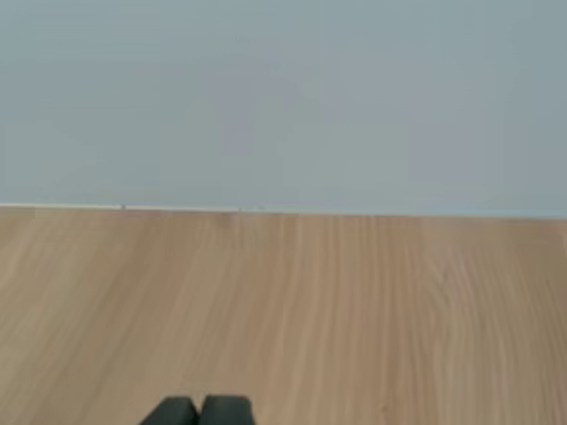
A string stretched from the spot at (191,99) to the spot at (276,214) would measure 9.3 centimeters.
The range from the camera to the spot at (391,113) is 46.0 centimeters.
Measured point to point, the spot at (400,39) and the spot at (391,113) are 4.6 centimeters apart.
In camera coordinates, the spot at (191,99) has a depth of 47.0 centimeters.
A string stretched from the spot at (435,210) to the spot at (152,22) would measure 21.2 centimeters.
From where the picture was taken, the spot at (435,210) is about 48.8 centimeters away.
